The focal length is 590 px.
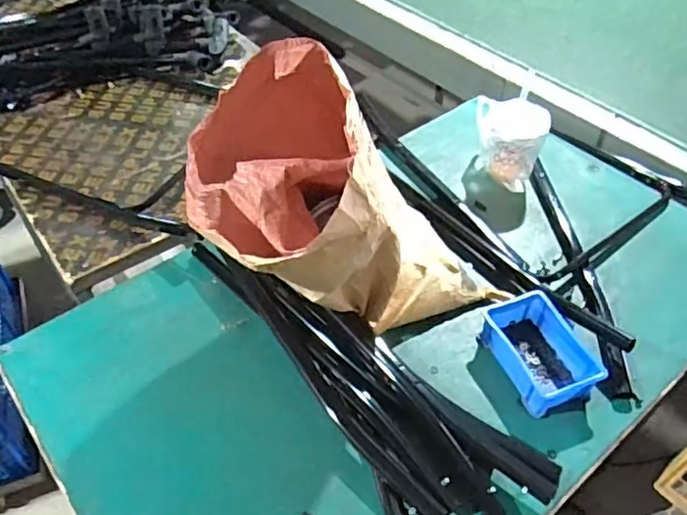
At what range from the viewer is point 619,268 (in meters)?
0.918

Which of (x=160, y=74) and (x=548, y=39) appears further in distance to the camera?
(x=548, y=39)

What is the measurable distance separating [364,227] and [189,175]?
0.742 ft

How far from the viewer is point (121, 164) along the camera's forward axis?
1071 mm

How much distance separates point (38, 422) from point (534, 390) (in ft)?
1.984

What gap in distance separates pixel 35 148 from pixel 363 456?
0.859 metres

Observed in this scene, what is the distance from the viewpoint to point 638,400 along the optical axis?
753 mm

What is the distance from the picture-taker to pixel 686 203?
3.428ft

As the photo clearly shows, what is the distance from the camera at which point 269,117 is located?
2.428 ft

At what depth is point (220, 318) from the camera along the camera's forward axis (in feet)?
2.743

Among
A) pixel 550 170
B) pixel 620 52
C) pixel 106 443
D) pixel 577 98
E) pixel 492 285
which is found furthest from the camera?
pixel 620 52

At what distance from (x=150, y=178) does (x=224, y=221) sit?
41.2cm

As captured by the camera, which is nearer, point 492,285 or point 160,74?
point 492,285

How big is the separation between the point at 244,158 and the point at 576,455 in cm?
53.9

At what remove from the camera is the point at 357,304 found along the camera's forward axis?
2.478 ft

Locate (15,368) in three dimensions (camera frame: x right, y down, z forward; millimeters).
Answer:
(-431, 146, 769)

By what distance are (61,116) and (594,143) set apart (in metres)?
1.051

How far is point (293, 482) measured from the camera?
68.7cm

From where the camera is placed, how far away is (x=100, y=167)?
1.068 metres

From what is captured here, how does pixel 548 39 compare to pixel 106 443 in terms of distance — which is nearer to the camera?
pixel 106 443

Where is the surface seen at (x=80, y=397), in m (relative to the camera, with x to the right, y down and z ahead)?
(-0.332, 0.178, 0.742)

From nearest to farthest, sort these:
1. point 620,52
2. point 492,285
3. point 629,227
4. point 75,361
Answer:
point 75,361
point 492,285
point 629,227
point 620,52

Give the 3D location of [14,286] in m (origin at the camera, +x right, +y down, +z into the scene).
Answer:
(-0.994, 0.087, 1.767)
